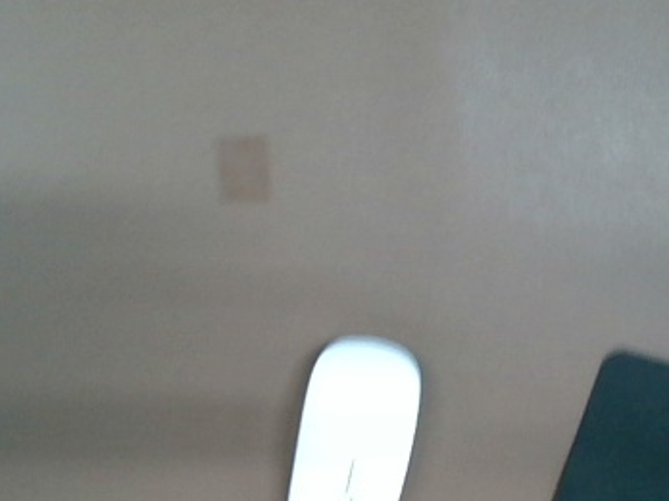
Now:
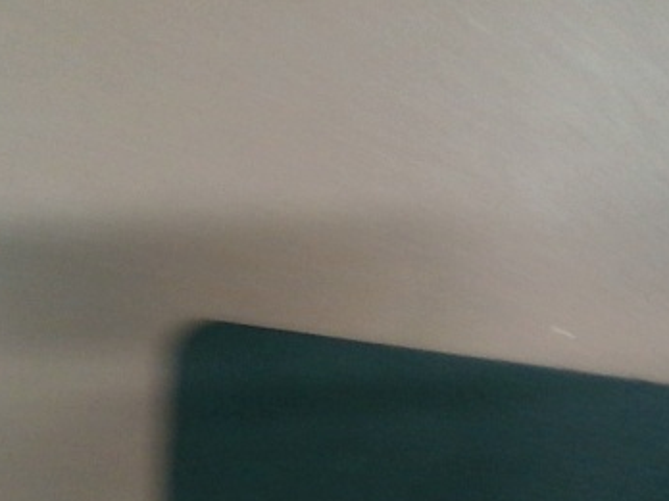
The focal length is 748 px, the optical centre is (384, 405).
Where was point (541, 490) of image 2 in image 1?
out of view
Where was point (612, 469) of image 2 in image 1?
out of view
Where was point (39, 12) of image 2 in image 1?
[589, 202]
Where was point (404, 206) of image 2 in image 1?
out of view
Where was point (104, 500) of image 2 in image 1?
[551, 420]
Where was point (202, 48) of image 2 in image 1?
[651, 225]
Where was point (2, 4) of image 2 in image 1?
[575, 197]
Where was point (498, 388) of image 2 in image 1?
out of view
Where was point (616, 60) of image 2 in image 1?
out of view
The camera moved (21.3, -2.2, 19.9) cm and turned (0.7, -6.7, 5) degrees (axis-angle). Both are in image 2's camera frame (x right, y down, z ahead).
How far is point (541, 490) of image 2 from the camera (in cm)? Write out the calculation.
Same point in image 1: out of view, so can't triangulate
Depth by eye ≈ 19.9 cm
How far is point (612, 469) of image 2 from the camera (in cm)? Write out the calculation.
Same point in image 1: out of view, so can't triangulate
Depth by eye ≈ 19.8 cm
